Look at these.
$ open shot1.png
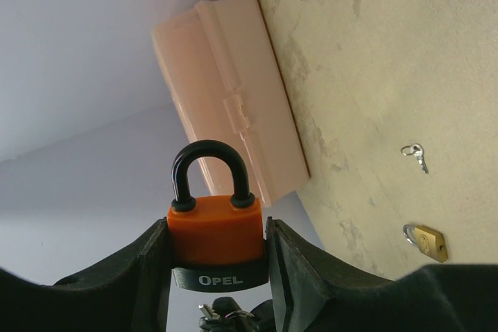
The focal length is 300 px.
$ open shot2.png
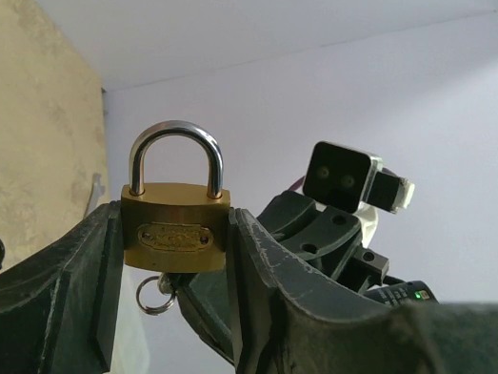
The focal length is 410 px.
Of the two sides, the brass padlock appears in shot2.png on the left.
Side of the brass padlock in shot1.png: right.
